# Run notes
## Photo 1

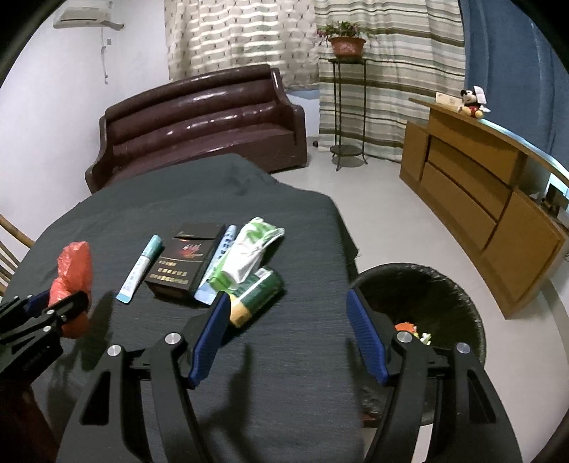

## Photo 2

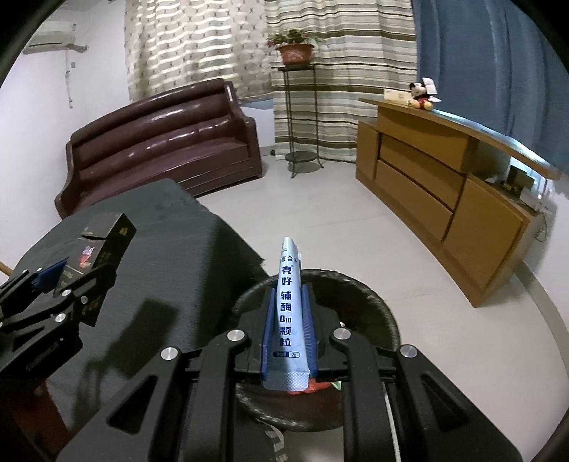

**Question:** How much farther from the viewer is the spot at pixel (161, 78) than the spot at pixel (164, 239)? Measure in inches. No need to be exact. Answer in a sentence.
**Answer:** With the spot at pixel (164, 239) set to zero depth, the spot at pixel (161, 78) sits at 46 inches.

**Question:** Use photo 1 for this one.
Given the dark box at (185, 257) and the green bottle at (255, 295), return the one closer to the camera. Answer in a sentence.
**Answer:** Of the two, the dark box at (185, 257) and the green bottle at (255, 295), the one nearest the camera is the green bottle.

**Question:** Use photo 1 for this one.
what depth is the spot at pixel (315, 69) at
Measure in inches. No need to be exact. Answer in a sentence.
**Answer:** The camera is separated from the spot at pixel (315, 69) by 63 inches.

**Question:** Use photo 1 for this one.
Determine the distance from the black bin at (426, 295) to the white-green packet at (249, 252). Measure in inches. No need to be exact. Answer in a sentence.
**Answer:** The actual distance between the black bin at (426, 295) and the white-green packet at (249, 252) is close to 12 inches.

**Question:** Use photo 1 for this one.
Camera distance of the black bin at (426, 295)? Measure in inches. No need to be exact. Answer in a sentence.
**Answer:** The distance between the lens and the black bin at (426, 295) is 12 inches.

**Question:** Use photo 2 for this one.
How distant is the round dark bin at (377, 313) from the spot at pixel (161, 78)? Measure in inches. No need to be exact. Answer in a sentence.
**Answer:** Going straight from the spot at pixel (161, 78) to the round dark bin at (377, 313) covers 98 inches.

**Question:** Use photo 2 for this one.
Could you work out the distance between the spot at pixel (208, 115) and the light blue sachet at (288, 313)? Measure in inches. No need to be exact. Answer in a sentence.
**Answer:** The spot at pixel (208, 115) and the light blue sachet at (288, 313) are 85 inches apart.

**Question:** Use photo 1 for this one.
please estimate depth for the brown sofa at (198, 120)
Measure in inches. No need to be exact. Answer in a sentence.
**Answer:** Looking through the camera, the brown sofa at (198, 120) is about 64 inches away.

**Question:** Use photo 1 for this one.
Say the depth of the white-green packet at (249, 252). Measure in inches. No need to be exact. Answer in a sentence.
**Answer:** The white-green packet at (249, 252) appears at a camera distance of 7 inches.

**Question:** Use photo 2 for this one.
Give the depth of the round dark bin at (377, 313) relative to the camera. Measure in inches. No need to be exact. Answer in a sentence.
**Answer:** The z-distance from the camera to the round dark bin at (377, 313) is 11 inches.

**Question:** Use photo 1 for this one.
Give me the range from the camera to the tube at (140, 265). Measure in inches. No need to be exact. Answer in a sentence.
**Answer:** The tube at (140, 265) sits 8 inches from the camera.

